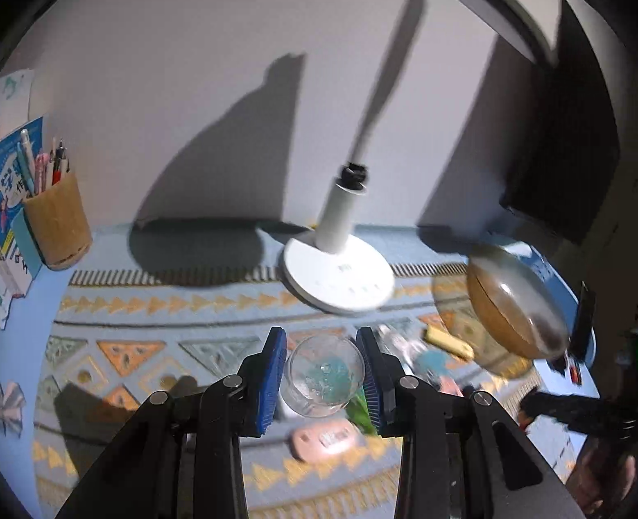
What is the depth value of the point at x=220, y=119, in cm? I'd estimate 26.5 centimetres.
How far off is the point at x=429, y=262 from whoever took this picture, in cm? I'd estimate 44.9 centimetres.
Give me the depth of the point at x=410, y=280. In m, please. Approximately 0.391 metres.
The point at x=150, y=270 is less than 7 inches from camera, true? Nope
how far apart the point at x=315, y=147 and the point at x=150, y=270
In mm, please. Close to 276 millimetres.
